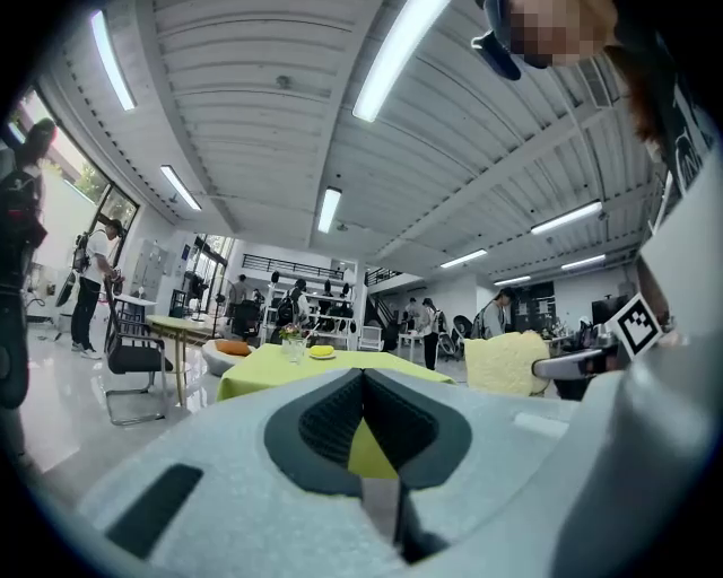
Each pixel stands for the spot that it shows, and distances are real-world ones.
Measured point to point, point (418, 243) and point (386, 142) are 250 centimeters apart.
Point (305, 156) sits 183 centimeters from the camera.
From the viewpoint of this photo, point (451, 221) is 289 centimeters away.
